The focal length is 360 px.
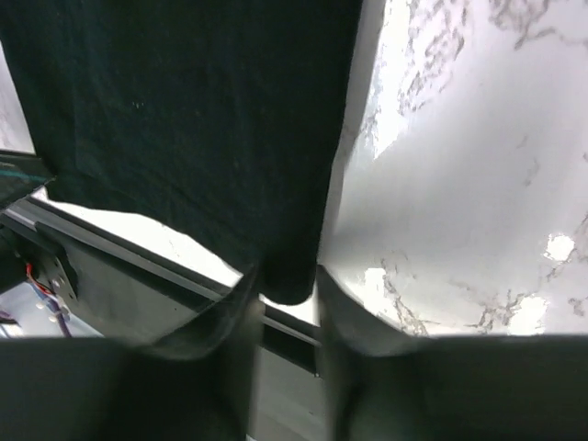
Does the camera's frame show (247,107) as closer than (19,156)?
Yes

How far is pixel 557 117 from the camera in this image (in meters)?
0.087

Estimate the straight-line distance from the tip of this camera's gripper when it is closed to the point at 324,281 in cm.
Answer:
3.2

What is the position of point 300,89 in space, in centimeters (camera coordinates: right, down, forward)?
(0.3, -4.2, 11.5)

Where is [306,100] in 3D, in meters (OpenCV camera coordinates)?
(0.005, -0.039, 0.116)

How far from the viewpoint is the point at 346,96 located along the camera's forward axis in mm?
114

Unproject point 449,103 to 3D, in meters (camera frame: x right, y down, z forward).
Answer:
(0.044, -0.033, 0.099)

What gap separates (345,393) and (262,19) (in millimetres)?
107

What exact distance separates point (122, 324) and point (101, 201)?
0.510ft

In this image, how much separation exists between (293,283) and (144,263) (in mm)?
144

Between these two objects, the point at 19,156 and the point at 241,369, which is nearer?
the point at 241,369

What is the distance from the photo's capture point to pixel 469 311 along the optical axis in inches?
4.96

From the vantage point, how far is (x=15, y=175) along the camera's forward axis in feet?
0.680

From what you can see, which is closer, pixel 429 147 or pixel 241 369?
pixel 241 369

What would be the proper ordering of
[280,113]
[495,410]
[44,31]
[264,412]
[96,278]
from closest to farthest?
[495,410] → [280,113] → [44,31] → [264,412] → [96,278]

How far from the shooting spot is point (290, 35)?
0.109m

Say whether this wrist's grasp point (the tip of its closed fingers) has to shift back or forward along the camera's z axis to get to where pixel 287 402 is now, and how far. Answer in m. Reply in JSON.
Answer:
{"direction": "forward", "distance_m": 0.077}

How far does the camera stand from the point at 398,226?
12.6 cm

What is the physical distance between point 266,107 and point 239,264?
3.21 inches

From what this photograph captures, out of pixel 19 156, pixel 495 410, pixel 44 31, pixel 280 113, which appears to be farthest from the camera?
pixel 19 156

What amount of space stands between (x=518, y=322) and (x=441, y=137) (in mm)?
67

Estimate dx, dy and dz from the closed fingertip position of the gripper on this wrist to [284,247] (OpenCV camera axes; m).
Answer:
(-0.001, -0.010, 0.001)

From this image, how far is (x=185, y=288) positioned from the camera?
0.239 meters

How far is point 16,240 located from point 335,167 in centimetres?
37.6

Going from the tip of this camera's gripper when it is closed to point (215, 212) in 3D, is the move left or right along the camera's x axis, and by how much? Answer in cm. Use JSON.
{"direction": "left", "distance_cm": 3.3}

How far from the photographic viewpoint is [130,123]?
0.170m

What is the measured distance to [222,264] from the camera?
0.652 feet
